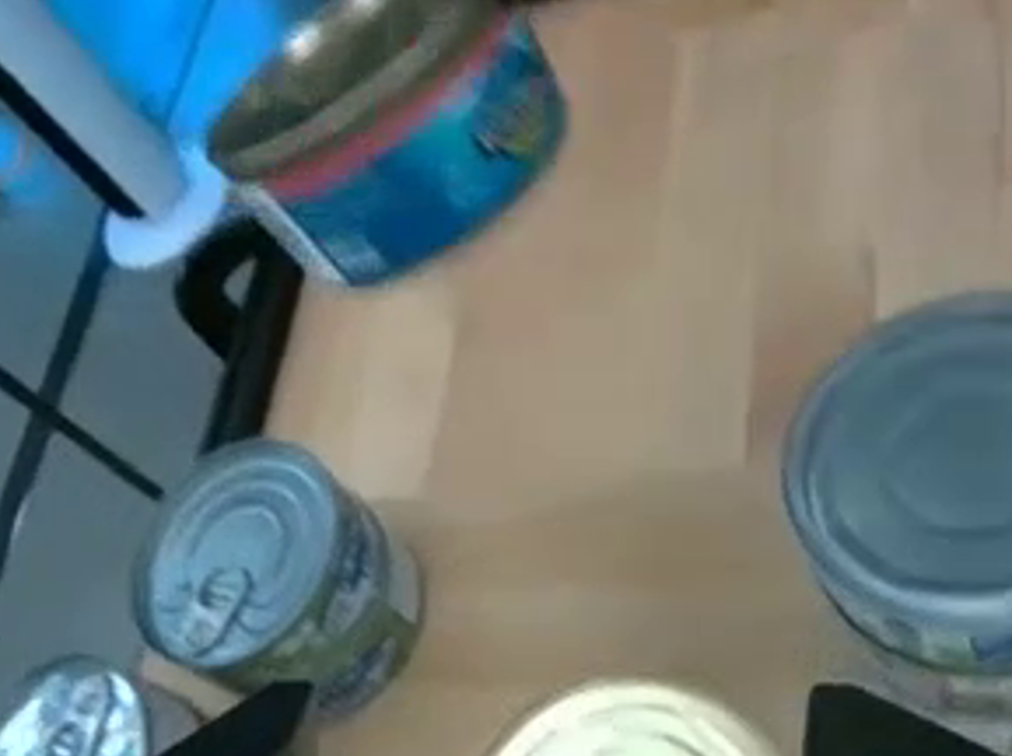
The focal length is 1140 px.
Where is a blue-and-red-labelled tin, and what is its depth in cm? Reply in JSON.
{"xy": [386, 134], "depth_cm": 24.8}
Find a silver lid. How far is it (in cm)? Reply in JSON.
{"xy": [992, 428], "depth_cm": 25.9}
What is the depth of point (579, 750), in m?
0.278
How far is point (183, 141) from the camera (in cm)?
236.5
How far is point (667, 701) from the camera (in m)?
0.275
